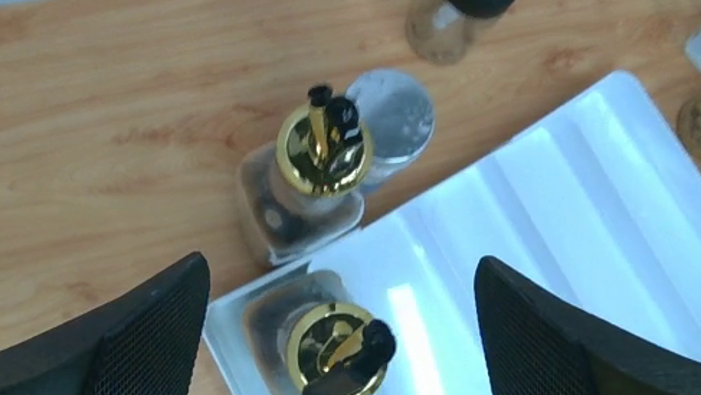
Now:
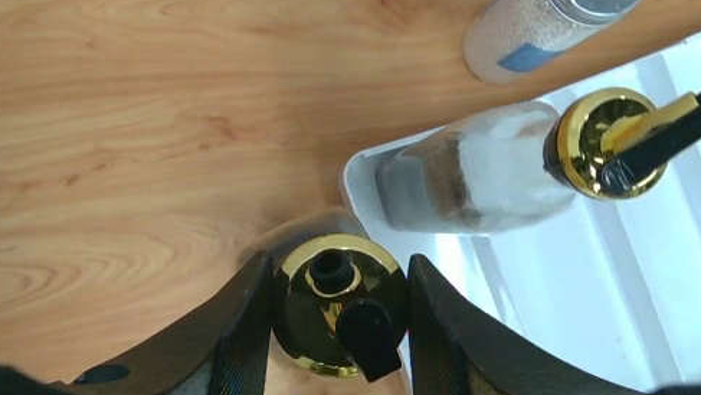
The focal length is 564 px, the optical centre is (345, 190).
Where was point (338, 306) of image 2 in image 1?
moved
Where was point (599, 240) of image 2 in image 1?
[469, 337]
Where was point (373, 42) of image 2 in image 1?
[223, 184]
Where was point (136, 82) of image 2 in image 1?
out of view
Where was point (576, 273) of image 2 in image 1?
[453, 374]
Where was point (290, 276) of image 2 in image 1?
moved
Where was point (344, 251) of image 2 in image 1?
moved
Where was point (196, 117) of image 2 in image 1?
[54, 287]
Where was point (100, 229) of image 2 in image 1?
out of view
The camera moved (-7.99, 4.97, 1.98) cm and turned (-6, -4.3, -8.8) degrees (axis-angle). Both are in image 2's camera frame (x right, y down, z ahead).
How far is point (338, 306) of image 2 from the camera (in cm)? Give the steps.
Match in image 1: it moved, so can't triangulate
Depth by eye ≈ 13.5 cm
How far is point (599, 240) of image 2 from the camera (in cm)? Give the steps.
Match in image 1: (469, 337)
Lens distortion: small
Without the rotation = (469, 337) rotated by (6, 4.3, 8.8) degrees = (491, 298)
Disparity in x = 491 − 599 = -108 px
Pixels from centre = 491 − 345 = 146 px
Depth = (focal length × move right − pixels from centre × move ahead) / disparity = (564 × (-7.99) − 146 × 1.98) / (-108) = (-4506.36 − 289.08) / (-108) = -4795.44 / (-108) = 44.4 cm
